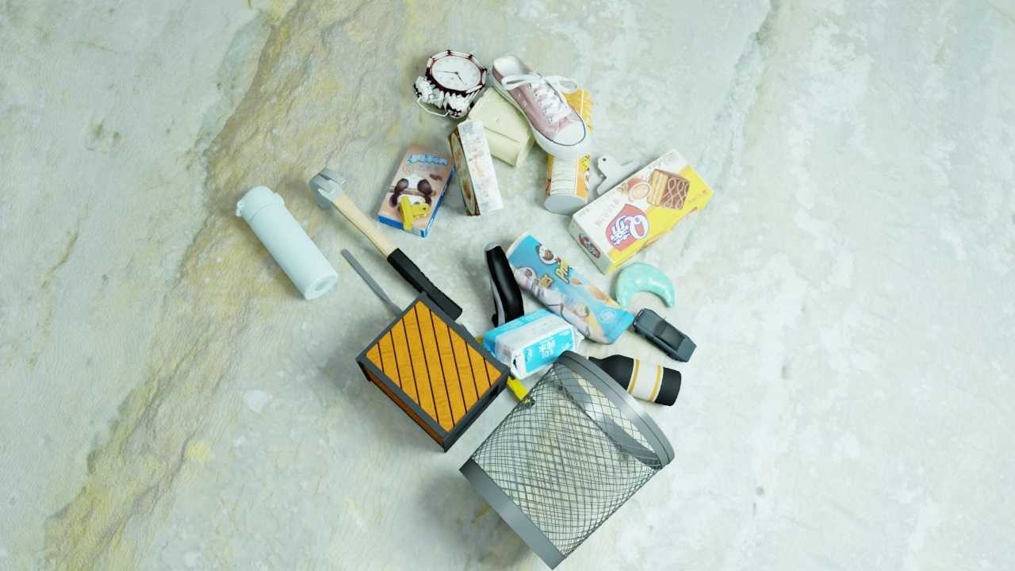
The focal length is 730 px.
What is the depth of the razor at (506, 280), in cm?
116.5
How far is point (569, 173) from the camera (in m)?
1.235
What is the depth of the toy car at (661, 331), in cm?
118.4
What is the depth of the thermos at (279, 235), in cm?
119.5
